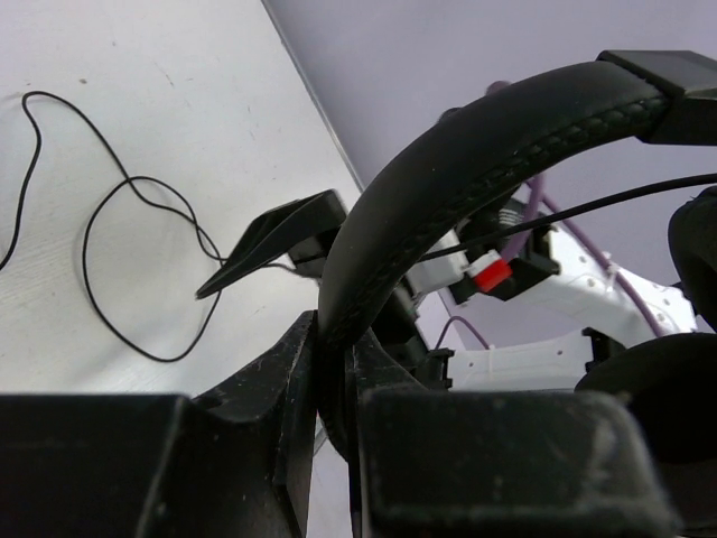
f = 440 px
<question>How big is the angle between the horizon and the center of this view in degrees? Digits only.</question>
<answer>37</answer>
